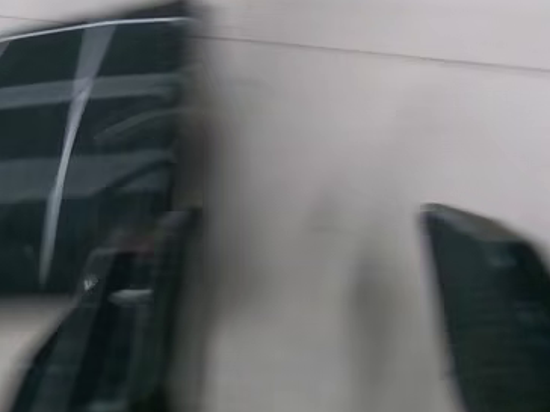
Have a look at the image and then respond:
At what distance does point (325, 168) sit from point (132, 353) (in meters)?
0.125

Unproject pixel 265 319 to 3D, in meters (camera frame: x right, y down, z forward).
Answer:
(-0.003, 0.029, 0.156)

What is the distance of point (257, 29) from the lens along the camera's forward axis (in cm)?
21.6

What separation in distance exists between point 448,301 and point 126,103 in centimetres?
10.6

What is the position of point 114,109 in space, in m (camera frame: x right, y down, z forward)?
(-0.045, -0.027, 0.162)

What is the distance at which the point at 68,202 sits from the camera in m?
0.149

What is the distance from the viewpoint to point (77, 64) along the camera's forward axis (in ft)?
0.574

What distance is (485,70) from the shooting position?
0.636 feet

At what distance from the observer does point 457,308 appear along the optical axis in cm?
9.0

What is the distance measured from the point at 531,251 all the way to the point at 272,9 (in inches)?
6.49

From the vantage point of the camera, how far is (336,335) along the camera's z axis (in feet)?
0.491

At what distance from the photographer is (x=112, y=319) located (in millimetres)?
67

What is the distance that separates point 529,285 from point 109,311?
0.167ft

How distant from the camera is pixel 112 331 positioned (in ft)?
0.217

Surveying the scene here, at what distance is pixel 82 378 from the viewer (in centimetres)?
6.3

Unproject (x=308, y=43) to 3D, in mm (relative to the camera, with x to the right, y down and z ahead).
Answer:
(12, -58, 210)
